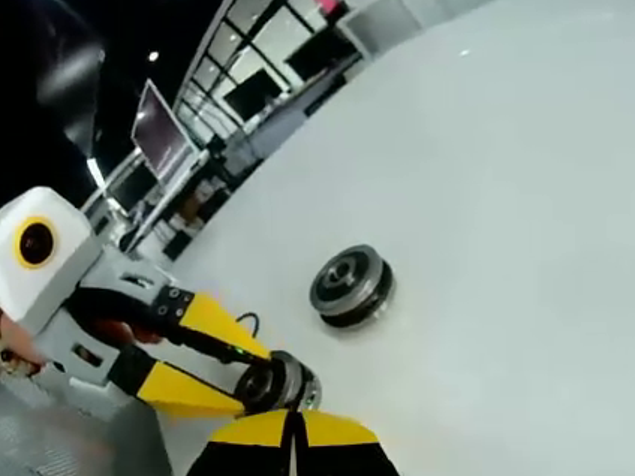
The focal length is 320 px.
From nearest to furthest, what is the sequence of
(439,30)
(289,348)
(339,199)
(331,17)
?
(289,348)
(339,199)
(439,30)
(331,17)

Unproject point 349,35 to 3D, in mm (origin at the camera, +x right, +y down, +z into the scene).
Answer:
(204, -1169, 1546)

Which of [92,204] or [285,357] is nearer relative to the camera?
[285,357]

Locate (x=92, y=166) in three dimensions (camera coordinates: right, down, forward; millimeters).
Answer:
(-4029, -1362, 4563)

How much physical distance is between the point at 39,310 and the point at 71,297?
2.6cm

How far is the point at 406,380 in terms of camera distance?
111 mm

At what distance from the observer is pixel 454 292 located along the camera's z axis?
12.8 centimetres

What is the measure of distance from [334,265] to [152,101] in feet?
2.405

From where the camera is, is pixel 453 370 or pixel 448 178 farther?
pixel 448 178

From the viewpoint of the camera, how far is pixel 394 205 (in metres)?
0.215

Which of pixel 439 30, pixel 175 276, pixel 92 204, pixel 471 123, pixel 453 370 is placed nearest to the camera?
pixel 453 370

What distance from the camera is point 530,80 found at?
0.208m

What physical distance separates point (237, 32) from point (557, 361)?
4728mm

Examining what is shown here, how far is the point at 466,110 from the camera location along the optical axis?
0.818 ft

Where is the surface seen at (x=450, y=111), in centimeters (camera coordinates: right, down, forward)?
(12.8, -12.2, 26.9)

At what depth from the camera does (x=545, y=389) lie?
71mm

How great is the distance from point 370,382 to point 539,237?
97 mm

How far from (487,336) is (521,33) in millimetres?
449

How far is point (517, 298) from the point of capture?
103 millimetres

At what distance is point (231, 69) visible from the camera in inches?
167.10

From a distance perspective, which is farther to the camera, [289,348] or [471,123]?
[471,123]

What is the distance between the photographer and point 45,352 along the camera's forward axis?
0.388 feet

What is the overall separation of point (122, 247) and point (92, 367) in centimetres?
78.0
